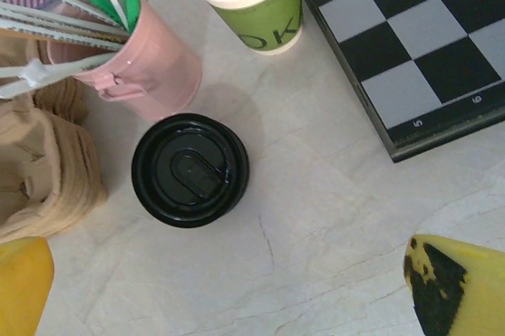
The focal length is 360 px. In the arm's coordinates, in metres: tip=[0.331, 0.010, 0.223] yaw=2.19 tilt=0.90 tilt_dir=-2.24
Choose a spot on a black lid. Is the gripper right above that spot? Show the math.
Black lid: at (190, 168)
Where the gripper would land: (319, 262)
Gap right in the image ≈ -0.092 m
Gap up in the image ≈ 0.074 m
Image right, in the arm's axes = (cos(yaw), sin(yaw)) = (cos(2.19), sin(2.19)) = (-0.580, 0.814)
Image up, in the arm's axes = (-sin(yaw), cos(yaw)) = (-0.814, -0.580)
Move = gap right × image right + gap up × image up = -0.092 × (-0.580, 0.814) + 0.074 × (-0.814, -0.580) = (-0.007, -0.118) m
New position = tip + move = (0.331, 0.010) + (-0.007, -0.118) = (0.324, -0.108) m
Length of the move = √((-0.007)² + (-0.118)²) = 0.118 m
Lined up (within 0.02 m)? 0.118 ≥ 0.02, so no
